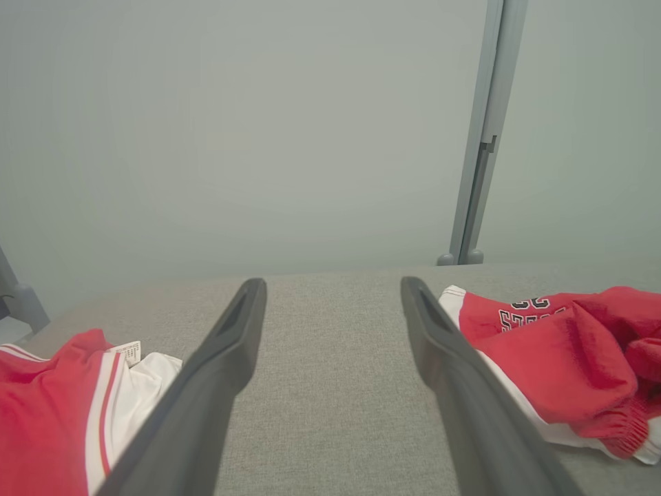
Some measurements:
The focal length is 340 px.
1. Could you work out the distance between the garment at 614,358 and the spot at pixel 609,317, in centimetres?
3.9cm.
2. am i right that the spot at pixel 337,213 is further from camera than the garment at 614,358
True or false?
True.
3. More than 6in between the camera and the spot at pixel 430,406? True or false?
True.
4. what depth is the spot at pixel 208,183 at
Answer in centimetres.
67.1cm.
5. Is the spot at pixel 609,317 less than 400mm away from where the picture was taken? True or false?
True.
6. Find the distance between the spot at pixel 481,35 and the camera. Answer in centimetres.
60.7cm.
